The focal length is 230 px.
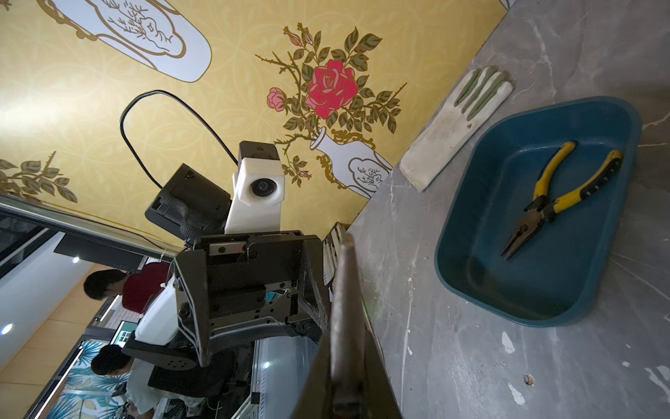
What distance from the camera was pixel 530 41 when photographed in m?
0.43

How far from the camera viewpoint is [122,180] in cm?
58.5

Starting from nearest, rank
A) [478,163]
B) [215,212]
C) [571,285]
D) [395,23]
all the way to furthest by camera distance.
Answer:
1. [215,212]
2. [571,285]
3. [478,163]
4. [395,23]

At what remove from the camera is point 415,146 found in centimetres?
55.6

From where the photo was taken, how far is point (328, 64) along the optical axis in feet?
1.78

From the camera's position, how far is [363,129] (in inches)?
24.60

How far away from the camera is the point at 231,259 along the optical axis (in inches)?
7.54

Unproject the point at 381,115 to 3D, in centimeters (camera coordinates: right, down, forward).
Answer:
(10.3, -23.2, 61.6)

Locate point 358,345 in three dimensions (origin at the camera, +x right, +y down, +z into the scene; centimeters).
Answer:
(0.5, 3.7, 7.0)

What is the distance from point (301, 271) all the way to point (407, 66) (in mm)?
550

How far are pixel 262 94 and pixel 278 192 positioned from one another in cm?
46.1

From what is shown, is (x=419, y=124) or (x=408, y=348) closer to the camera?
(x=408, y=348)

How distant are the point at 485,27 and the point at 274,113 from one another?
0.53 metres

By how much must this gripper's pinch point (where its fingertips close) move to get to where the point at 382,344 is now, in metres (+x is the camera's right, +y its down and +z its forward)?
(0.073, 0.177, 0.336)

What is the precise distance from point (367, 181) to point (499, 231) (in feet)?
1.32

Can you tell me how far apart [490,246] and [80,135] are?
0.85 metres

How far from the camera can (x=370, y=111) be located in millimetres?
607

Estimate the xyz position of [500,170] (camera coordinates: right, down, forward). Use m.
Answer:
(0.248, -0.059, 0.368)

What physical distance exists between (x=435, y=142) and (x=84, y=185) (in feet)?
2.77

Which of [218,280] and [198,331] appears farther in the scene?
[218,280]

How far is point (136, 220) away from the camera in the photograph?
0.64 metres

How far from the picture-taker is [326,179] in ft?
2.23

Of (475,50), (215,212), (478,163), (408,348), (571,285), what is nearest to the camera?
(215,212)

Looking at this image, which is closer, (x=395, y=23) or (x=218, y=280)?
(x=218, y=280)

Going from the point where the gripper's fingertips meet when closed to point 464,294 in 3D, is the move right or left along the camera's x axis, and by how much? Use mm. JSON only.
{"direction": "right", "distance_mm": 149}

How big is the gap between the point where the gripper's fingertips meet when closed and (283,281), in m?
0.13

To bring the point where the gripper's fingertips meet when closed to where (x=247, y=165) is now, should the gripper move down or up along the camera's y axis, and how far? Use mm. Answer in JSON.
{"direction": "up", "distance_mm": 80}
